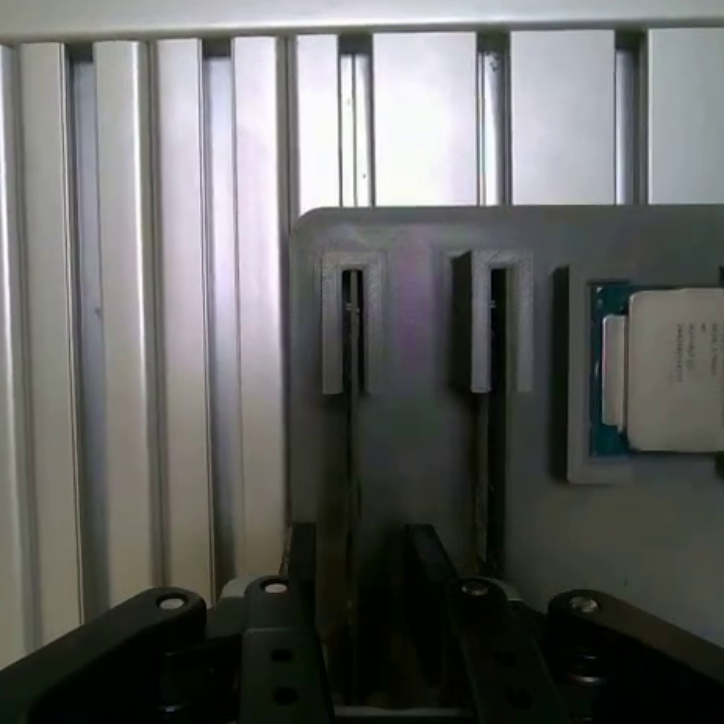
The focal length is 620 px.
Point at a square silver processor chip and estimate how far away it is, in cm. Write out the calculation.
Position in the image: (699, 372)
Opposite edges: (699, 288), (699, 451)
Span in pixels = 451 - 288 = 163 px
Real span ~ 4.2 cm
Depth = focal length * real span / span in pixels = 620 * 4.2 / 163 = 16.0 cm
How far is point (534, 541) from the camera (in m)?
0.17
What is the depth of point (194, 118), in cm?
18.1
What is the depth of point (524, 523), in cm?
17.3
